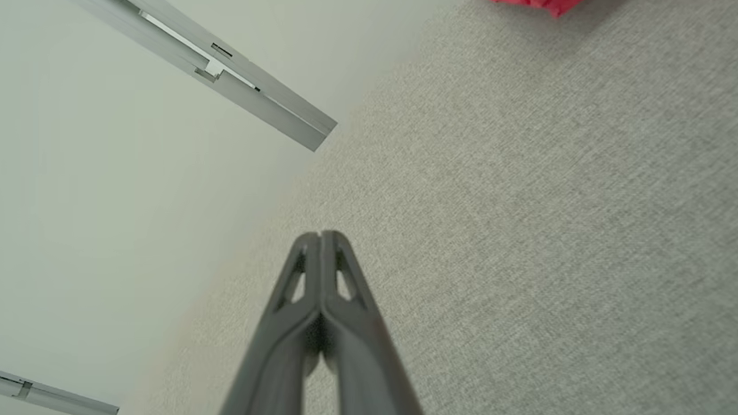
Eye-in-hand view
**Which is closer to the camera if you compare the surface at (x=173, y=402) and the surface at (x=253, y=366)?**
the surface at (x=253, y=366)

**Depth reading at the surface at (x=675, y=357)?**
roughly 150 millimeters

**Now find how far the surface at (x=128, y=49) is from the surface at (x=253, y=366).**
roughly 757 millimeters

**Which object has the greater depth, the surface at (x=629, y=309) or the surface at (x=128, y=49)?**
the surface at (x=128, y=49)

